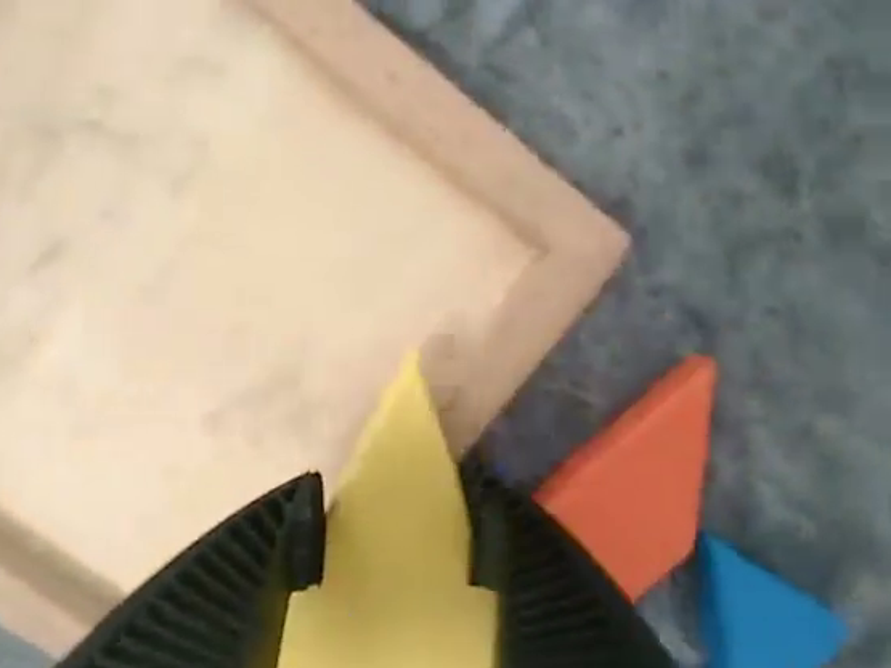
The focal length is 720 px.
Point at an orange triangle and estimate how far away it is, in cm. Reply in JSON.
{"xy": [634, 472], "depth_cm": 12.7}
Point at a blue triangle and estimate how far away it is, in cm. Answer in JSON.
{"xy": [755, 628], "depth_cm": 13.4}
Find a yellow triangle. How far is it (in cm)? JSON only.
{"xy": [402, 628], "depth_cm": 12.6}
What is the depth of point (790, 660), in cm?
13.6
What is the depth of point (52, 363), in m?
0.127
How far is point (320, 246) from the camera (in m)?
0.124
